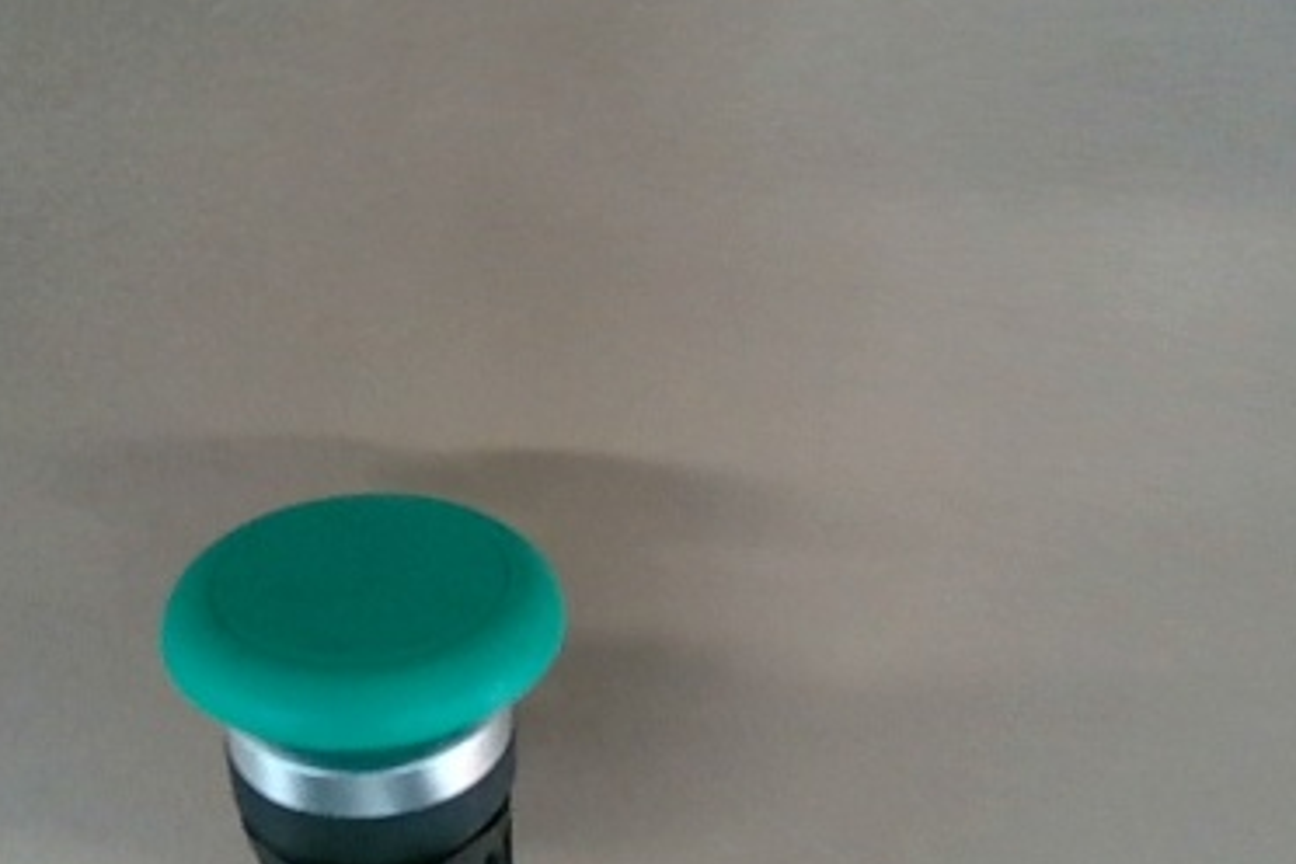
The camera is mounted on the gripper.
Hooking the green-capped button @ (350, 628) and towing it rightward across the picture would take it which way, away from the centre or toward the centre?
toward the centre
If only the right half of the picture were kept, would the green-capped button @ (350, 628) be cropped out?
yes
